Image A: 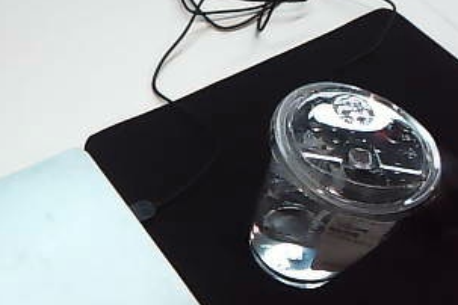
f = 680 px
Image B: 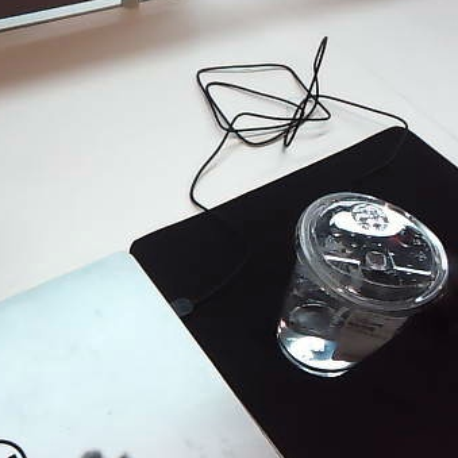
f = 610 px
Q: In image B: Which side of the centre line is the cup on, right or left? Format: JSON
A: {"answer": "right"}
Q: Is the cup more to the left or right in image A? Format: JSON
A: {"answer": "right"}
